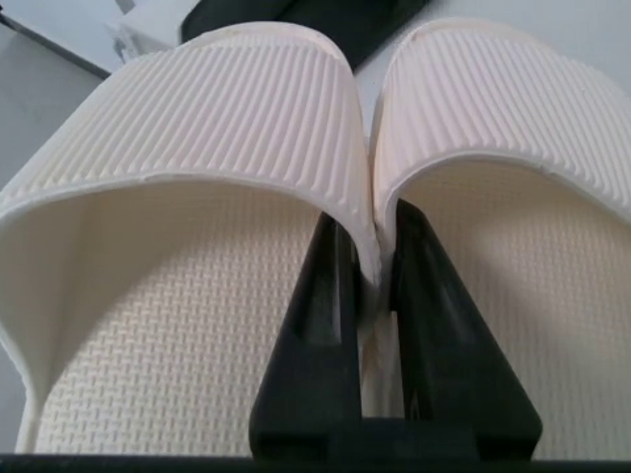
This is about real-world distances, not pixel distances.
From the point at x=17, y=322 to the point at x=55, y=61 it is 1.9 meters.
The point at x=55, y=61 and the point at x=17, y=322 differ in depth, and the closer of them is the point at x=17, y=322.
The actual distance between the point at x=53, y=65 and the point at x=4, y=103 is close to 0.2 meters.
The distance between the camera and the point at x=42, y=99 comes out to 1.6 meters.
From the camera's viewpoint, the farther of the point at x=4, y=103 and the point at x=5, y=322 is the point at x=4, y=103.
